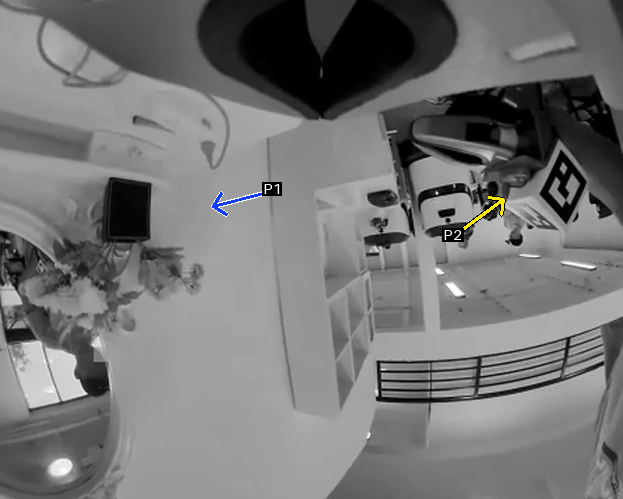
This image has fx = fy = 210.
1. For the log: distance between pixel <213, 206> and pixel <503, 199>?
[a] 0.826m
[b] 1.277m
[a]
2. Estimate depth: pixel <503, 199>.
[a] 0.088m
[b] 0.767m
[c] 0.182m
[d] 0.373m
[c]
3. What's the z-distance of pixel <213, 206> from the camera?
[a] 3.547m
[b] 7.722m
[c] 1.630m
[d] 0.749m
[d]
